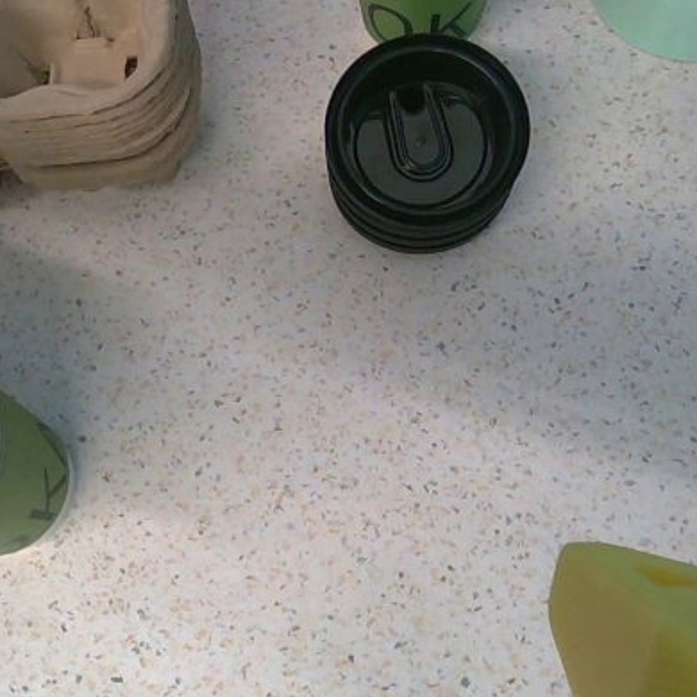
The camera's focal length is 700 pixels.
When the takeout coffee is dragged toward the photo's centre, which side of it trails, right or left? left
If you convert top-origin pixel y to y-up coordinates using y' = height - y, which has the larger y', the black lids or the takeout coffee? the black lids
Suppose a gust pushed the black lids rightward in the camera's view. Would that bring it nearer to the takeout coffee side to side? no
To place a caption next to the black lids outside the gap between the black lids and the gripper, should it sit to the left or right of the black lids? right
